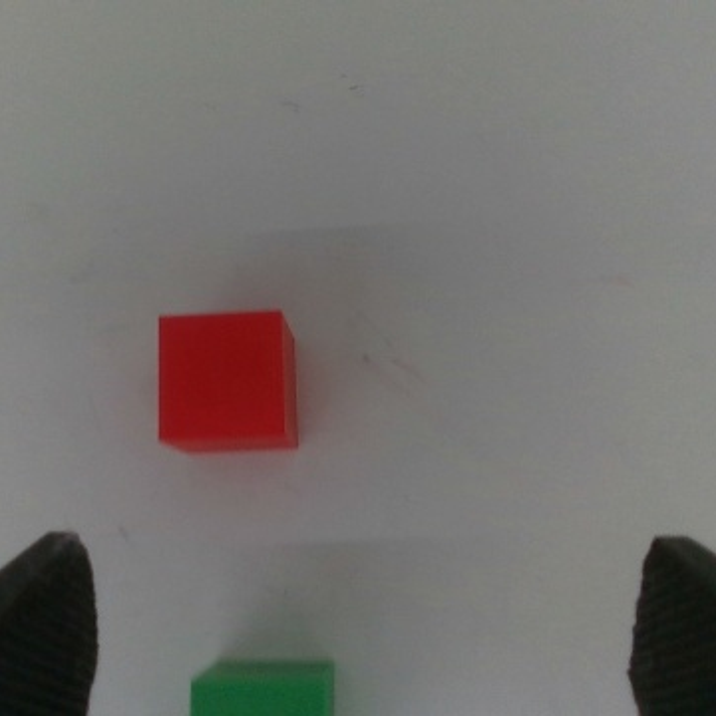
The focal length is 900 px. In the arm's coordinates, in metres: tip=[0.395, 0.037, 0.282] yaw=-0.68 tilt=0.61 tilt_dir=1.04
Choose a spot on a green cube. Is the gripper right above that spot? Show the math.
Green cube: at (239, 687)
Spot straight below the gripper: (399, 587)
Offset right in the image ~ -0.059 m
Offset up in the image ~ -0.036 m
Image right, in the arm's axes = (cos(yaw), sin(yaw)) = (cos(-0.68), sin(-0.68)) = (0.778, -0.629)
Image up, in the arm's axes = (-sin(yaw), cos(yaw)) = (0.629, 0.778)
Move = offset right * image right + offset up * image up = -0.059 * (0.778, -0.629) + (-0.036) * (0.629, 0.778) = (-0.069, 0.009) m
Goal = tip + move = (0.395, 0.037) + (-0.069, 0.009) = (0.326, 0.046) m
Length of the move = sqrt((-0.069)**2 + 0.009**2) = 0.070 m
Lined up (within 0.02 m)? 0.070 >= 0.02, so no
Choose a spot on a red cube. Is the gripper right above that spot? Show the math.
Red cube: at (225, 351)
Spot straight below the gripper: (399, 587)
Offset right in the image ~ -0.064 m
Offset up in the image ~ 0.087 m
Image right, in the arm's axes = (cos(yaw), sin(yaw)) = (cos(-0.68), sin(-0.68)) = (0.778, -0.629)
Image up, in the arm's axes = (-sin(yaw), cos(yaw)) = (0.629, 0.778)
Move = offset right * image right + offset up * image up = -0.064 * (0.778, -0.629) + 0.087 * (0.629, 0.778) = (0.005, 0.108) m
Goal = tip + move = (0.395, 0.037) + (0.005, 0.108) = (0.400, 0.145) m
Length of the move = sqrt(0.005**2 + 0.108**2) = 0.108 m
Lined up (within 0.02 m)? 0.108 >= 0.02, so no
